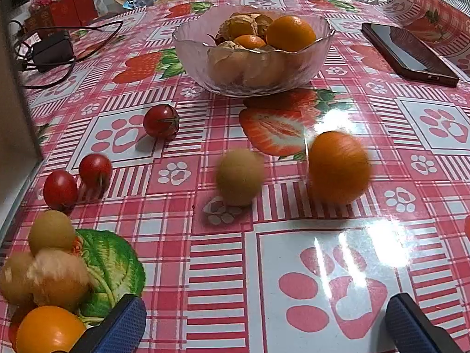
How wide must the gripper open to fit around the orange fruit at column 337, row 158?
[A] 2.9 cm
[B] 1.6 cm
[A] 2.9 cm
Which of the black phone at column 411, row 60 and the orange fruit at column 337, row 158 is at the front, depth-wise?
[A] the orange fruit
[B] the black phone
[A] the orange fruit
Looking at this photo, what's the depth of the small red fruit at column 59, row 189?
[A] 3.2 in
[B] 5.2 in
[B] 5.2 in
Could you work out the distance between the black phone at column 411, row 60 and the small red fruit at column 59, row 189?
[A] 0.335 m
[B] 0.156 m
[A] 0.335 m
